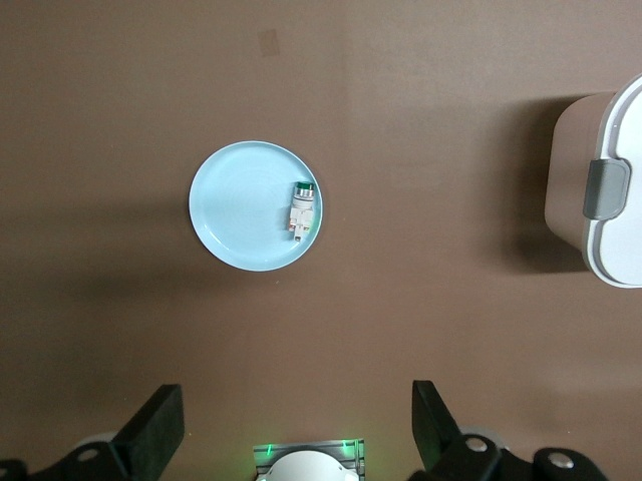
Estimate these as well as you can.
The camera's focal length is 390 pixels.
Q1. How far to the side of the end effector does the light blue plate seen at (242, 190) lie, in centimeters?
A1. Roughly 10.5 centimeters left.

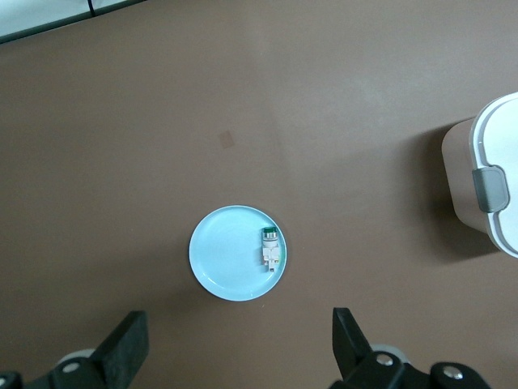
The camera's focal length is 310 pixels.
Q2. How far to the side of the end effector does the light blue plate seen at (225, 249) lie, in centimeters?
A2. Roughly 6.0 centimeters left.

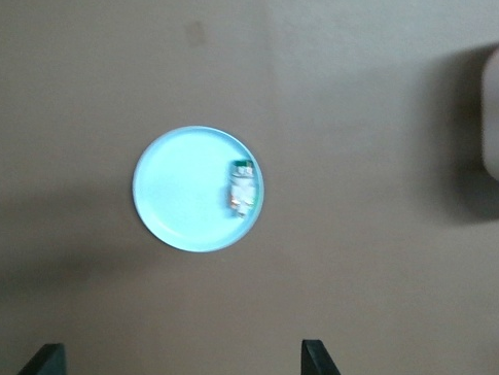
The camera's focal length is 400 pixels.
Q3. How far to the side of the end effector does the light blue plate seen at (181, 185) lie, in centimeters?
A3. Roughly 3.4 centimeters left.

